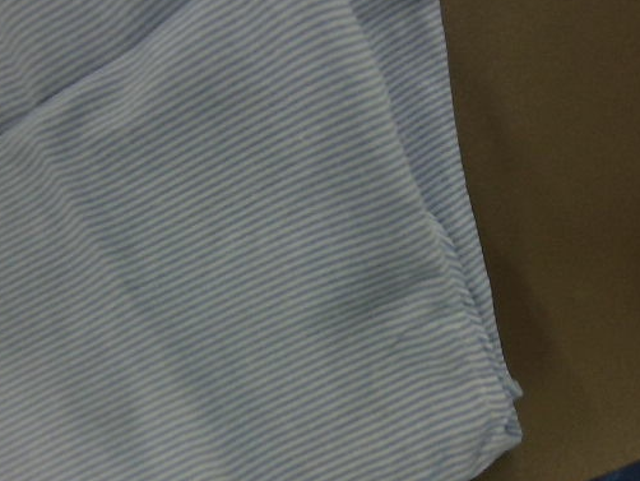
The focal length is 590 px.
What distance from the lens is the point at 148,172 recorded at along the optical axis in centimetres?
17.7

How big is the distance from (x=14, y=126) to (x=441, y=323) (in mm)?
145

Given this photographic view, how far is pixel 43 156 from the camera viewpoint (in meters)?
0.182

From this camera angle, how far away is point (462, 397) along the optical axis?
166 millimetres

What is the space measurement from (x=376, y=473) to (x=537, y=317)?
68 mm

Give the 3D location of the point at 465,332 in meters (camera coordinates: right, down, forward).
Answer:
(0.040, 0.025, 0.163)

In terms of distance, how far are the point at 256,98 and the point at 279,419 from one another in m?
0.092

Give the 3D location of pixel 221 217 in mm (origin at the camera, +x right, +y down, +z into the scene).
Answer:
(-29, -7, 173)

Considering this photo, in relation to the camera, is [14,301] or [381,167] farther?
[14,301]

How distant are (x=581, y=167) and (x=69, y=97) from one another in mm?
160

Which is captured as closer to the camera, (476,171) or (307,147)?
(307,147)

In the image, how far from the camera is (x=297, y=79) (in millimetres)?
161

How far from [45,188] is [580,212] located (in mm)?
167

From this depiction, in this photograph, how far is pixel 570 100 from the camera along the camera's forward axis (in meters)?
0.184

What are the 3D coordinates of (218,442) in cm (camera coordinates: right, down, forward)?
(-3.0, 5.9, 17.4)

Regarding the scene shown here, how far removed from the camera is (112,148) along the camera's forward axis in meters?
0.179

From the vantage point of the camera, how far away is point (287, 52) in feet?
0.528

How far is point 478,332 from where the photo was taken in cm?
16.5

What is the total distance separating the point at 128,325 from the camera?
0.583 feet

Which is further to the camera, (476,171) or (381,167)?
(476,171)

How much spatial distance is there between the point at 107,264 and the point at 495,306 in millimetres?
120
